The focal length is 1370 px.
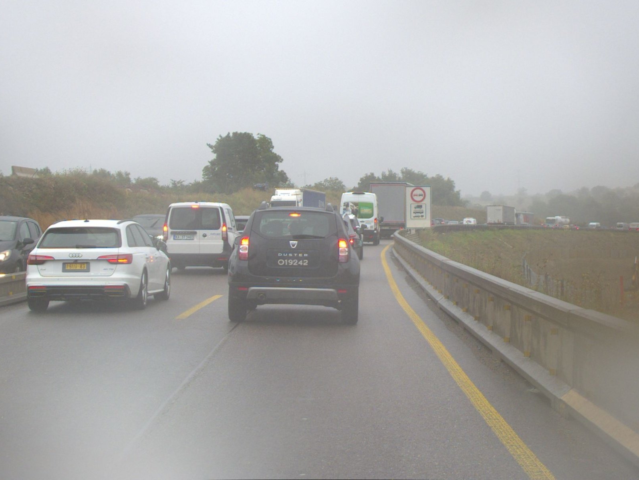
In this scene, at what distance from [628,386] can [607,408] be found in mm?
940

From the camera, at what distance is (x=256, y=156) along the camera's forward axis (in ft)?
59.4

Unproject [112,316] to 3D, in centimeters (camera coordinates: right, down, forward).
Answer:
(-306, 111, 2015)

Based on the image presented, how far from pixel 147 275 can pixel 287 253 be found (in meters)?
3.31

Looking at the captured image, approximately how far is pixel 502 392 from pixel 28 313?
1011 centimetres

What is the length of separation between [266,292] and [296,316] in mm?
514

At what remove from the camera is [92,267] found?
2019 cm

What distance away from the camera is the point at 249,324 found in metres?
18.3

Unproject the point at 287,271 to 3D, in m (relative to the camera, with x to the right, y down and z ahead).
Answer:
(-0.43, 0.41, 18.12)

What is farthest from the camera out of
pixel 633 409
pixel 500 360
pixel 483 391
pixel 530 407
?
pixel 500 360

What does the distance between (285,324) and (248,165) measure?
2.15 metres

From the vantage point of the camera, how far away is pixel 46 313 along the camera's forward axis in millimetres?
20032

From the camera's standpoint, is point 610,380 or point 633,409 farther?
point 610,380

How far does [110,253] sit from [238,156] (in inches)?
124

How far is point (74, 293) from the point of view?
2018 centimetres

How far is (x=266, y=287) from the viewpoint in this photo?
18122mm

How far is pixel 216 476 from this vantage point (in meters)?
8.05

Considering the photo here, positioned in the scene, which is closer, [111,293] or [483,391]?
[483,391]

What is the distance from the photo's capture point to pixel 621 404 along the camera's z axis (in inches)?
359

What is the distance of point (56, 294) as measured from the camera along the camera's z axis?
20.2 meters

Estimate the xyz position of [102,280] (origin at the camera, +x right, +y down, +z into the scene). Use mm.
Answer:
(-3188, 586, 20105)

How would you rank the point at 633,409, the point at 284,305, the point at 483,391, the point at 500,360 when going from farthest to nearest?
the point at 284,305 > the point at 500,360 > the point at 483,391 > the point at 633,409

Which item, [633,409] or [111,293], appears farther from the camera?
[111,293]
